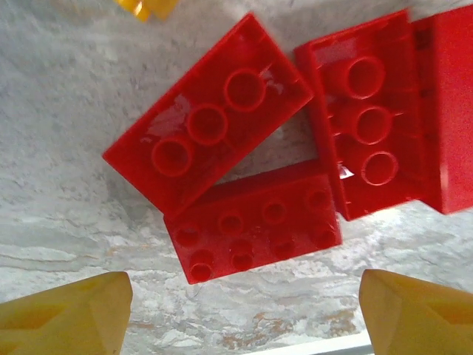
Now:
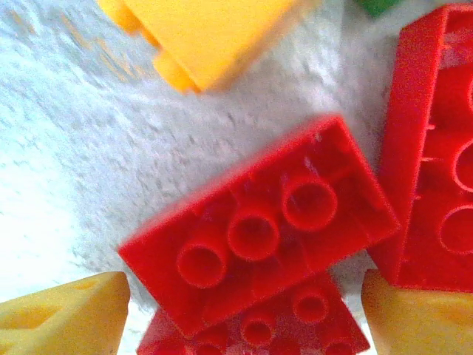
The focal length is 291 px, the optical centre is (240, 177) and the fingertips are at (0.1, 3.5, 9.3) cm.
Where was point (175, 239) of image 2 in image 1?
[147, 144]
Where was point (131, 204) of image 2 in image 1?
[105, 134]
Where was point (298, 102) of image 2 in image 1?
[225, 19]
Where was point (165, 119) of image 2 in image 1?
[120, 52]
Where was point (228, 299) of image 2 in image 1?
[198, 182]
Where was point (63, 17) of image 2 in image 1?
out of view
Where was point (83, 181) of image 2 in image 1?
[57, 121]
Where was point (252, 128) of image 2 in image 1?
[193, 49]
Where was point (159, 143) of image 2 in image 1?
[118, 74]
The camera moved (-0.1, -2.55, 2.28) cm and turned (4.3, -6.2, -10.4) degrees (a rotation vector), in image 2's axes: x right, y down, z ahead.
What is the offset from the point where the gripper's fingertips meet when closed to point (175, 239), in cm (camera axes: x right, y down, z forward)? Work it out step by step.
Same point in image 1: (147, 144)
Lens distortion: small
With the camera's turn undone = (147, 144) rotated by (-4.3, 6.2, 10.4) degrees = (186, 154)
Disparity in y = 154 − 239 = -85 px
Pixels from centre = 154 − 177 = -23 px
Depth = (focal length × move down − pixels from centre × move ahead) ÷ disparity = (291 × (-2.55) − (-23) × 2.28) ÷ (-85) = (-742.05 − (-52.44)) ÷ (-85) = -689.61 ÷ (-85) = 8.1 cm
Right of the camera = (x − centre x) × depth ÷ focal length = (175 − 240) × 8.1 ÷ 291 = -1.8 cm
Down from the camera = (y − centre y) × depth ÷ focal length = (239 − 177) × 8.1 ÷ 291 = 1.7 cm
From the fingertips = (right, down, depth) − fingertips = (-1.8, 1.7, 8.1) − (0.1, 3.5, 9.3) = (-1.9, -1.8, -1.2) cm
Between the fingers? no
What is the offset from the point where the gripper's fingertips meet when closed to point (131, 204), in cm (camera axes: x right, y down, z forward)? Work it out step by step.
Same point in image 1: (105, 134)
Lens distortion: small
With the camera's turn undone = (105, 134) rotated by (-4.3, 6.2, 10.4) degrees = (150, 138)
Disparity in y = 138 − 204 = -66 px
Pixels from centre = 138 − 177 = -39 px
Depth = (focal length × move down − pixels from centre × move ahead) ÷ disparity = (291 × (-2.55) − (-39) × 2.28) ÷ (-66) = (-742.05 − (-88.92)) ÷ (-66) = -653.13 ÷ (-66) = 9.9 cm
Right of the camera = (x − centre x) × depth ÷ focal length = (131 − 240) × 9.9 ÷ 291 = -3.7 cm
Down from the camera = (y − centre y) × depth ÷ focal length = (204 − 177) × 9.9 ÷ 291 = 0.9 cm
From the fingertips = (right, down, depth) − fingertips = (-3.7, 0.9, 9.9) − (0.1, 3.5, 9.3) = (-3.8, -2.6, 0.6) cm
Between the fingers? no
